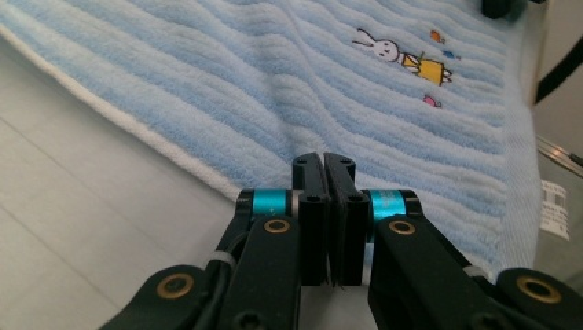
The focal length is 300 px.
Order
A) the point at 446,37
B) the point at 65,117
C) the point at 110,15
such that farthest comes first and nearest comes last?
the point at 446,37 → the point at 110,15 → the point at 65,117

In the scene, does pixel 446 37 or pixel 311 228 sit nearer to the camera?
pixel 311 228

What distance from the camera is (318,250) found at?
0.08 metres

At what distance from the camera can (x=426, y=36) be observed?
0.593ft

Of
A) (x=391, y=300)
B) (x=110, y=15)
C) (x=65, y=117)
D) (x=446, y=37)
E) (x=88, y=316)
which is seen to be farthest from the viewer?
(x=446, y=37)

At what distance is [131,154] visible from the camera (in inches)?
4.45

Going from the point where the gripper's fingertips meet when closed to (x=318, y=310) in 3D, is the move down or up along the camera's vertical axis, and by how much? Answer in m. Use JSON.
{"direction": "down", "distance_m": 0.046}

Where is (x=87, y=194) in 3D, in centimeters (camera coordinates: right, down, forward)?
(-7.0, 1.0, 10.2)

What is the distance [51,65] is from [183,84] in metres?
0.05

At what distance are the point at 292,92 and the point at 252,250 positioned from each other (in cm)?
9.0

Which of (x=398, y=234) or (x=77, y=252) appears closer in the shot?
(x=398, y=234)

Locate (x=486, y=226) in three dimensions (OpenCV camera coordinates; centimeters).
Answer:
(6.6, 2.1, 10.1)

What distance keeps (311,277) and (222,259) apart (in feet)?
0.08

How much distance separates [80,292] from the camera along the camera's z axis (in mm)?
87

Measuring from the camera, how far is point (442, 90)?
156 mm

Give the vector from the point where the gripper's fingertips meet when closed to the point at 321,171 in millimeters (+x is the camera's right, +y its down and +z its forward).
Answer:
(-1, 0, -19)

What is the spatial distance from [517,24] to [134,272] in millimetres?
279

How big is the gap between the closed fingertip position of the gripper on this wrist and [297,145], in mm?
13

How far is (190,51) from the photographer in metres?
0.14

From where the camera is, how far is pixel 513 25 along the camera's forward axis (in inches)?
8.31

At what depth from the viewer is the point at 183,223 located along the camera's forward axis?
10.3 centimetres

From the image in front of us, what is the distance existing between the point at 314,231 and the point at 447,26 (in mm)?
182

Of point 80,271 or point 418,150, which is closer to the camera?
point 80,271

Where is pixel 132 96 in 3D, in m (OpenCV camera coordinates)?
(-0.067, -0.029, 0.125)

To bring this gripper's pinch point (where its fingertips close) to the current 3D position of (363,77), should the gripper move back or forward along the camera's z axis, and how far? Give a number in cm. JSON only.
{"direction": "forward", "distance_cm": 4.2}

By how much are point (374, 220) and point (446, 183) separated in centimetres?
5.2

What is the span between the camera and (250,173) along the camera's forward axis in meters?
0.10
